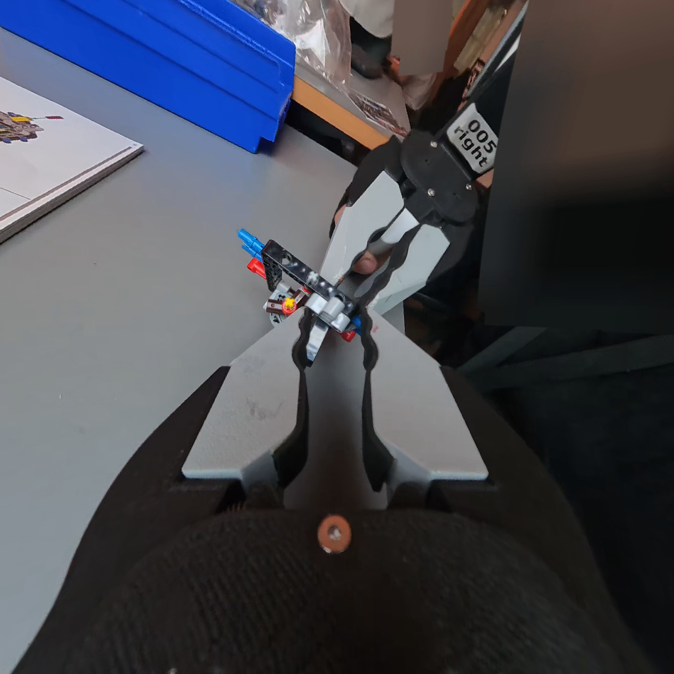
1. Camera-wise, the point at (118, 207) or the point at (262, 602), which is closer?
In the depth comparison of the point at (118, 207) and the point at (262, 602), the closer one is the point at (262, 602).
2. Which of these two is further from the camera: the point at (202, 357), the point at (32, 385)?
Given the point at (202, 357) and the point at (32, 385), the farther one from the lens is the point at (202, 357).
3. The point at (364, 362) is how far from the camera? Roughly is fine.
Along the camera's viewing axis, the point at (364, 362) is 11 centimeters out.
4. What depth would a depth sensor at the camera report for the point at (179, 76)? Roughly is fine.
From the lens, the point at (179, 76) is about 31 centimeters away.
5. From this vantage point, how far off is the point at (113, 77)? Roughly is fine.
Along the camera's viewing axis, the point at (113, 77) is 32 centimeters out.
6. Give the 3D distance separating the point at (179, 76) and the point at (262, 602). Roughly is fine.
The estimated distance from the point at (262, 602) to the point at (179, 76) is 46 centimeters.
